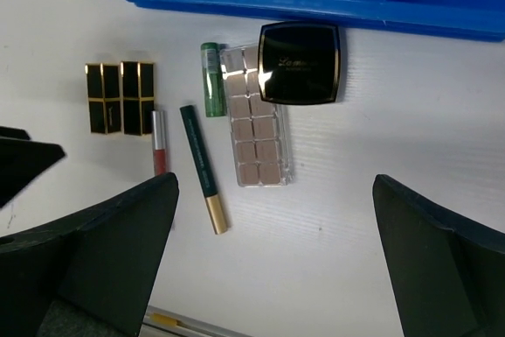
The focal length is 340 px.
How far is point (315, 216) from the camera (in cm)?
31.7
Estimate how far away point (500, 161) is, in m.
0.26
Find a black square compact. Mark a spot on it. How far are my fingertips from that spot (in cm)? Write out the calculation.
Where the fingertips would meet: pixel (273, 181), depth ~ 14.9 cm
Black square compact: pixel (300, 60), depth ~ 27.4 cm
Forward = object depth - fingertip depth = 27.4 - 14.9 = 12.5 cm
Right of the fingertips ~ 1.6 cm
Down from the fingertips ~ -8.0 cm
Distance = sqrt(forward**2 + right**2 + down**2) = sqrt(12.5**2 + 1.6**2 + (-8.0)**2) = 14.9 cm
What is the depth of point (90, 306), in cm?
8.6
